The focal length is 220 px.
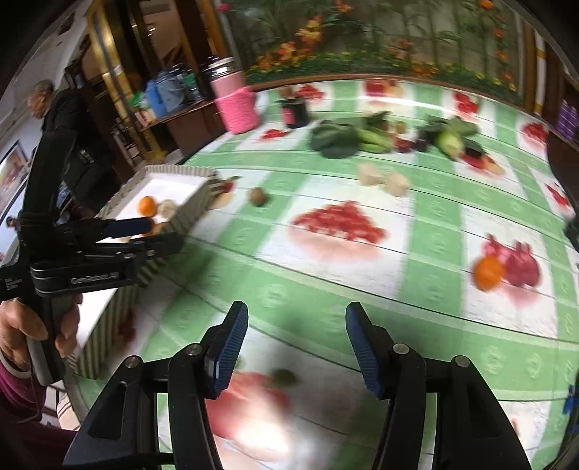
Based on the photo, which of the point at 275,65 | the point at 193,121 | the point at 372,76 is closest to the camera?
the point at 372,76

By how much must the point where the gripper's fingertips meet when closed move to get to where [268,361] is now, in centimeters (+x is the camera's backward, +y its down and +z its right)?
(-1.9, 4.6, -2.1)

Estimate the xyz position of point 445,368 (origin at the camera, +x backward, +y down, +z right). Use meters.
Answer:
(-0.063, 0.047, 0.059)

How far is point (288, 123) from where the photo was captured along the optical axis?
1.305ft

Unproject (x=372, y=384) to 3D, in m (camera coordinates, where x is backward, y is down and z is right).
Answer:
(-0.069, 0.051, 0.029)

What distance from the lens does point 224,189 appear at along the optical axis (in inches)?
11.89

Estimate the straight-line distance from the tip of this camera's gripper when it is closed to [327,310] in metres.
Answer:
0.045

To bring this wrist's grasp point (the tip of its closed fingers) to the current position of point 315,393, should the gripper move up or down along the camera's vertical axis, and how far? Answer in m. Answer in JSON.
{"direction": "down", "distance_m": 0.062}

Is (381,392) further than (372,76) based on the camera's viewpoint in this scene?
No

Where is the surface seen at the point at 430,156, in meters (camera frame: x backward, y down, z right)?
(-0.269, -0.139, 0.202)

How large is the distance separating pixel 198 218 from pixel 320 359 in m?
0.228

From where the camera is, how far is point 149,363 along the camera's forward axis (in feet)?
0.220

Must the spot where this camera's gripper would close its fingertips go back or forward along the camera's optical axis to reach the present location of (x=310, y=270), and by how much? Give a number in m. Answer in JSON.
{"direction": "forward", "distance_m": 0.063}

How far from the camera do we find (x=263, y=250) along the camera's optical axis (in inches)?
8.54

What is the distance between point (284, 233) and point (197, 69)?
159.2 centimetres

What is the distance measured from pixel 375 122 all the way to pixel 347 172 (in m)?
0.128

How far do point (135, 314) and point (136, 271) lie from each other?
0.128m

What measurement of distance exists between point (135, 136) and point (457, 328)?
258.9 centimetres

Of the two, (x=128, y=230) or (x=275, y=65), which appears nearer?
(x=128, y=230)

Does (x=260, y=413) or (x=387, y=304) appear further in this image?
(x=387, y=304)

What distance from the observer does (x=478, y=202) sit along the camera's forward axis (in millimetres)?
198

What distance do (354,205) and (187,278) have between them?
193 millimetres

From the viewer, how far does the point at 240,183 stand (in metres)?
0.305

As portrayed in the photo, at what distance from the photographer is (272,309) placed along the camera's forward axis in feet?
0.579

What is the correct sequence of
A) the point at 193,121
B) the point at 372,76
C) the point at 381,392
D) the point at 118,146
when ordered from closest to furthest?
1. the point at 381,392
2. the point at 372,76
3. the point at 193,121
4. the point at 118,146

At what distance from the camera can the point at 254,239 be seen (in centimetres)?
22.9

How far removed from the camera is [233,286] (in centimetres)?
19.7
